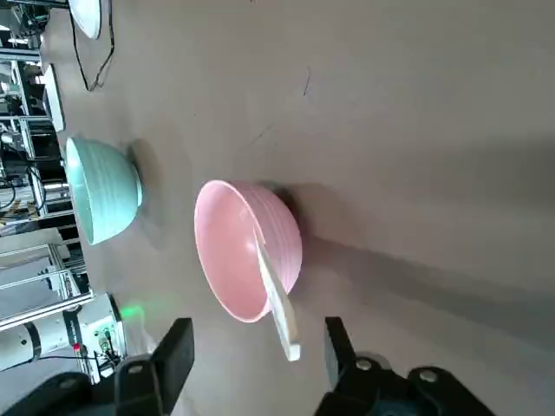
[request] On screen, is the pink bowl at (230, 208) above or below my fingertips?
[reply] Above.
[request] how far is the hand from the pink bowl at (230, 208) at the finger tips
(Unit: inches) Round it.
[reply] Approximately 7 in.
